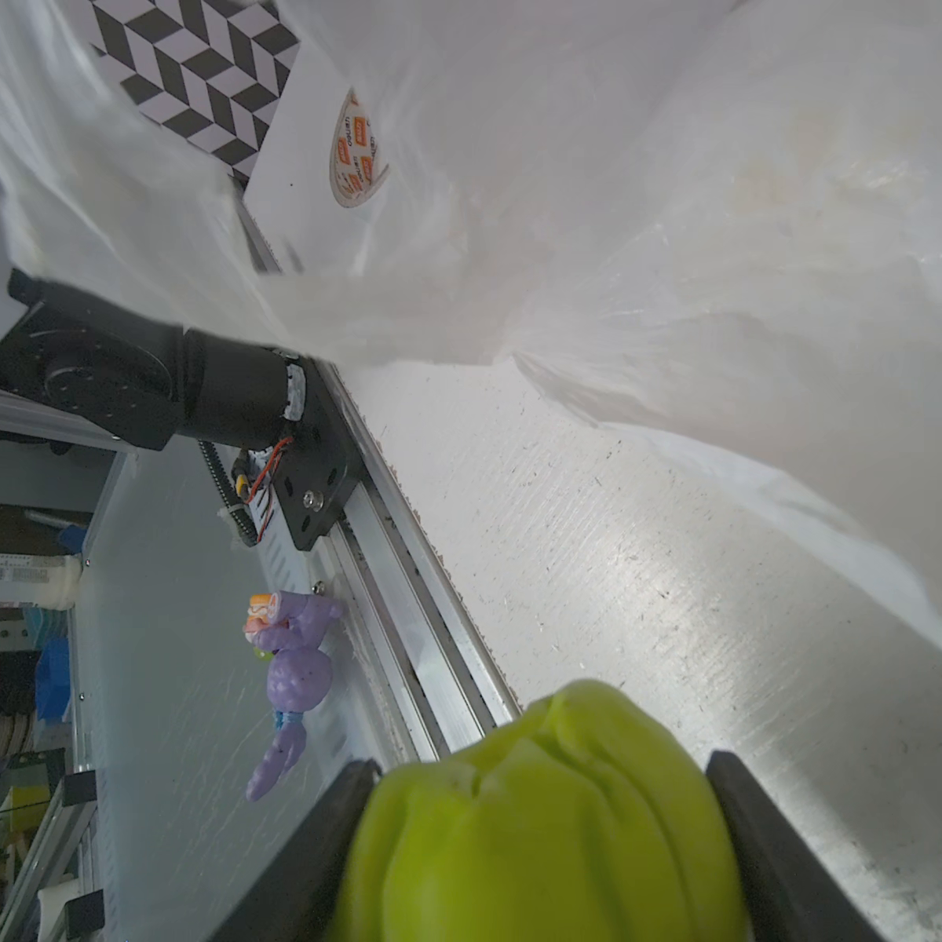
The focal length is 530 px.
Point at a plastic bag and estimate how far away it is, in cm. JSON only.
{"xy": [841, 240], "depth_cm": 14.8}
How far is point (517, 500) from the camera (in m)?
0.216
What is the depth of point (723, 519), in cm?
16.1
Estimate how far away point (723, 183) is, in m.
0.171
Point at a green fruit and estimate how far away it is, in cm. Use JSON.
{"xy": [558, 832], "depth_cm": 6.6}
